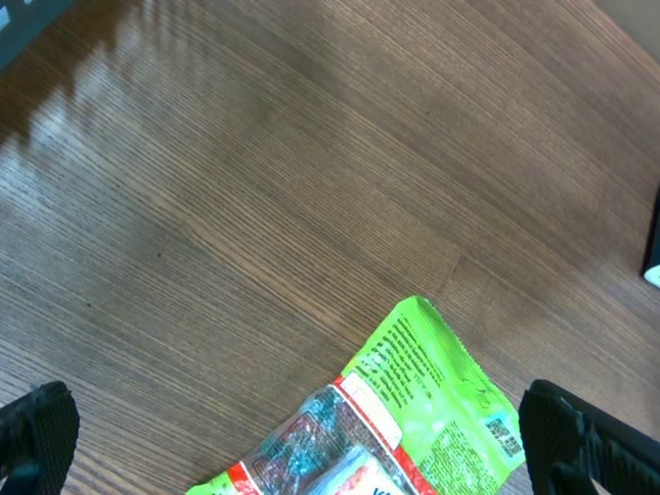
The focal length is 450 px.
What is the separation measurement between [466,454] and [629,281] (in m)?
0.210

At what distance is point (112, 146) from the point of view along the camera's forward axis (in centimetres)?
24.6

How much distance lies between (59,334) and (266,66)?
202 millimetres

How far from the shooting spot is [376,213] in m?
0.301

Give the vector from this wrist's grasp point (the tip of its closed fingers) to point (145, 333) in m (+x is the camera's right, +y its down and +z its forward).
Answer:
(-0.094, 0.013, 0.143)

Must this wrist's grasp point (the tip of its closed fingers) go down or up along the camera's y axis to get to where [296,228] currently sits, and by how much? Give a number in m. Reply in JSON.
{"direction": "up", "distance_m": 0.045}

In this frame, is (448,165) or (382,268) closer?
(382,268)

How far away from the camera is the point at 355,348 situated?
11.07 inches

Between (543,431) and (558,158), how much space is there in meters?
0.330

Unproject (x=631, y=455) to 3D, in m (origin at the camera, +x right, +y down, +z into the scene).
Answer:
(0.044, 0.031, 0.068)

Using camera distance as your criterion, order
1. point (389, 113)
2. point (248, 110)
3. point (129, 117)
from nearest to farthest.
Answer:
point (129, 117)
point (248, 110)
point (389, 113)

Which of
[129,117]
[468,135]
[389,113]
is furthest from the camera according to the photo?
[468,135]

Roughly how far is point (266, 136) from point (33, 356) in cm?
17.9

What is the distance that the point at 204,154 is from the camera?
0.867 ft

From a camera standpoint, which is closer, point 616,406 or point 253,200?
point 253,200

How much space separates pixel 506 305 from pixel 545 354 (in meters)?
0.047

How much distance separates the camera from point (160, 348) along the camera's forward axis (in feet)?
0.784

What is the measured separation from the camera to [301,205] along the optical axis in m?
0.282

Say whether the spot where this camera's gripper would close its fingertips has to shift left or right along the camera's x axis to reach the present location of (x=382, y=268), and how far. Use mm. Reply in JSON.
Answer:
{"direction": "right", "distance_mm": 41}

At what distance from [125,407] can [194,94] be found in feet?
0.606

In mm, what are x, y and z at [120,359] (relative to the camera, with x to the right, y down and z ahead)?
(-112, 60, 231)

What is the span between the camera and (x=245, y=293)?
0.261 m

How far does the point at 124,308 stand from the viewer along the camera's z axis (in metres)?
0.236

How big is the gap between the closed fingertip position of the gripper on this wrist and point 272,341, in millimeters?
171

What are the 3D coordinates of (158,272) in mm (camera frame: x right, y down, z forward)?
(-96, 14, 244)

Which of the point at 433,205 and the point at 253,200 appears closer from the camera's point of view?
the point at 253,200

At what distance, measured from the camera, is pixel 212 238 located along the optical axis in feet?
0.848
